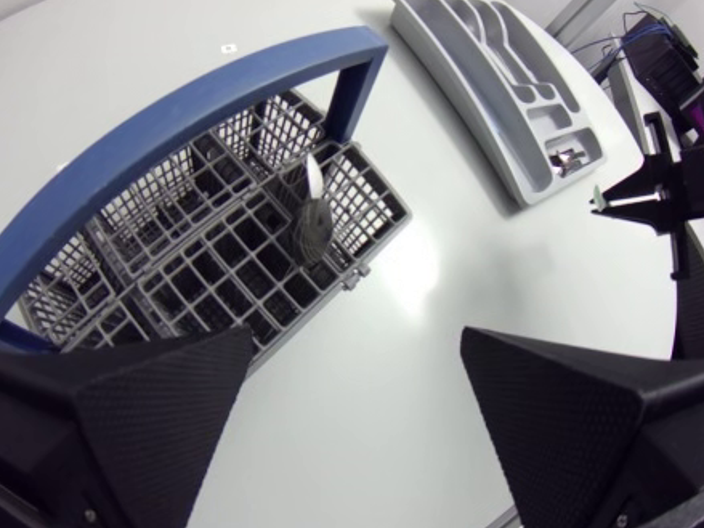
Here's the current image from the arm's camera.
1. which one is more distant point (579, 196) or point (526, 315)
point (579, 196)
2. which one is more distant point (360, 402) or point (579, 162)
point (579, 162)
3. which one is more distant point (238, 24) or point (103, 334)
point (238, 24)
